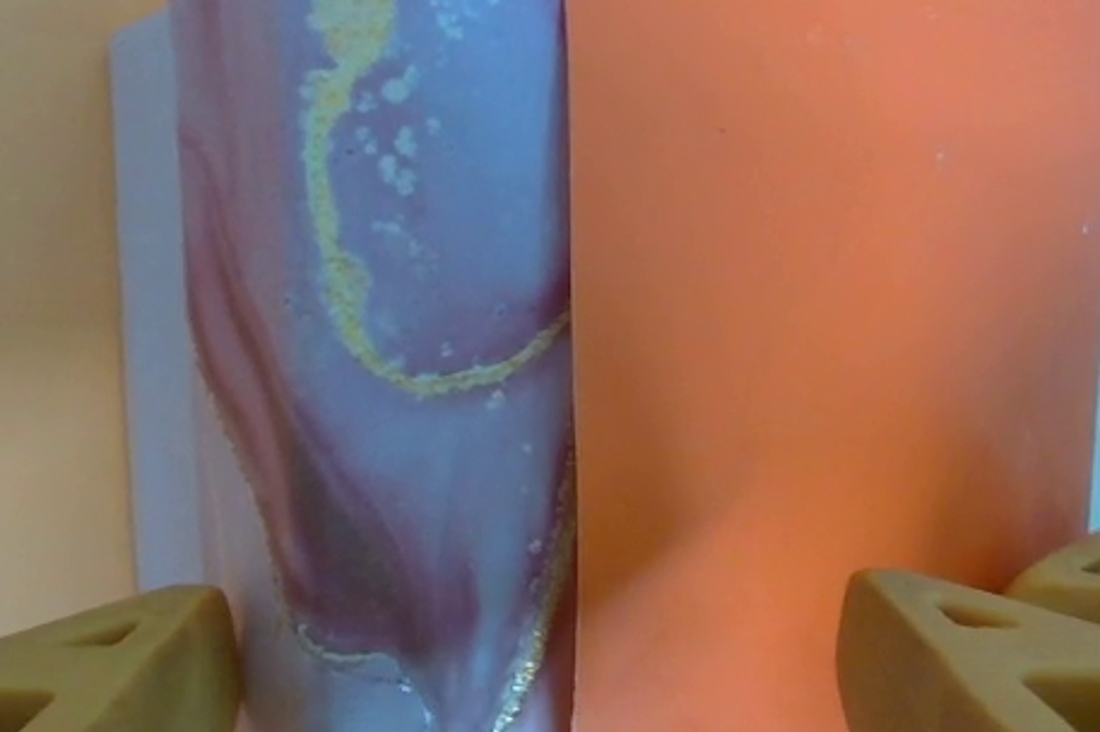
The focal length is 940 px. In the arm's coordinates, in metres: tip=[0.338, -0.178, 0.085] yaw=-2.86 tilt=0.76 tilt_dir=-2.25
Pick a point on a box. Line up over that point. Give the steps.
Box: at (379, 379)
Going straight down, the gripper lands at: (525, 615)
Offset right in the picture ≈ -0.017 m
Offset up in the picture ≈ 0.026 m
Picture right, in the arm's axes = (cos(yaw), sin(yaw)) = (cos(-2.86), sin(-2.86)) = (-0.961, -0.278)
Picture up, in the arm's axes = (-sin(yaw), cos(yaw)) = (0.278, -0.961)
Move = offset right · picture right + offset up · picture up = -0.017 · (-0.961, -0.278) + 0.026 · (0.278, -0.961) = (0.024, -0.020) m
New position = tip + move = (0.338, -0.178) + (0.024, -0.020) = (0.362, -0.198) m
Length of the move = √(0.024² + (-0.020)²) = 0.031 m
Lined up before moving (within 0.02 m)? 0.031 ≥ 0.02, so no
